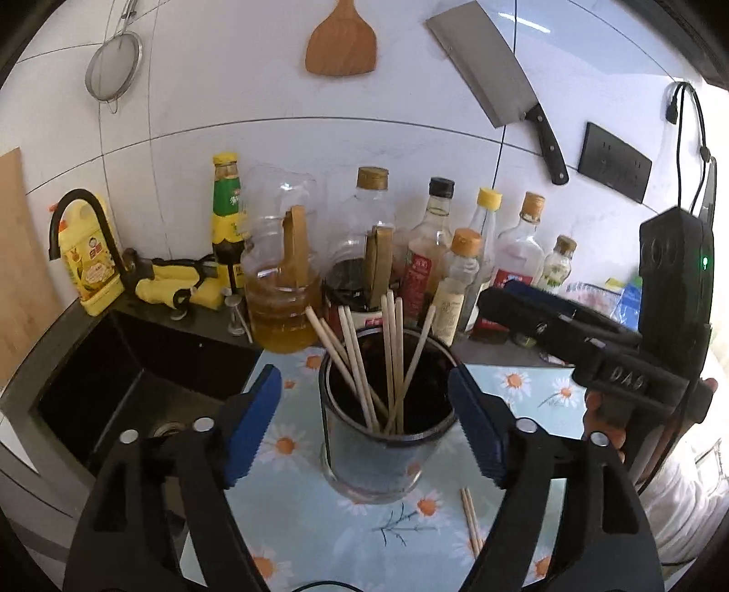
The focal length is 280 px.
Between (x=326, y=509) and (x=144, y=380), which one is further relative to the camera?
(x=144, y=380)

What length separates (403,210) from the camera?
0.398 m

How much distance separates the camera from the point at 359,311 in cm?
34.6

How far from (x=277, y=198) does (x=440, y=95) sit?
0.255 meters

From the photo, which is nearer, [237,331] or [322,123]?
[322,123]

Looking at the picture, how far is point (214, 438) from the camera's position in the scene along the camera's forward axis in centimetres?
6.8

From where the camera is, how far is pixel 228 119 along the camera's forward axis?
0.338 metres

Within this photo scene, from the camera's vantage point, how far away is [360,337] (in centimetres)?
22.1

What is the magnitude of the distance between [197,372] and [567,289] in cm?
68.7

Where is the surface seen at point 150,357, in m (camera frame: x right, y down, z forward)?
(-0.480, 0.138, 0.488)

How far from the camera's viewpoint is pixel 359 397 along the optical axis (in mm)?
211

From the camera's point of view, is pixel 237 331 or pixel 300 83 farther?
pixel 237 331

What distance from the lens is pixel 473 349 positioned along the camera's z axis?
17.24 inches

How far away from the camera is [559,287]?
0.373m

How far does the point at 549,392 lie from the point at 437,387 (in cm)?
28.3

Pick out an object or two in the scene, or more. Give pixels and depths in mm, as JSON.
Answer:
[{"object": "daisy mat", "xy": [296, 515], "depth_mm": 220}, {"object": "dark holder", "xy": [387, 451], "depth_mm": 157}, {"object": "chopsticks", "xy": [387, 360], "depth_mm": 226}]

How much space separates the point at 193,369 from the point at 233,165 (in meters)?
0.385

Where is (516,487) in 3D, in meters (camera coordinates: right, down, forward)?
(0.036, 0.045, 0.047)
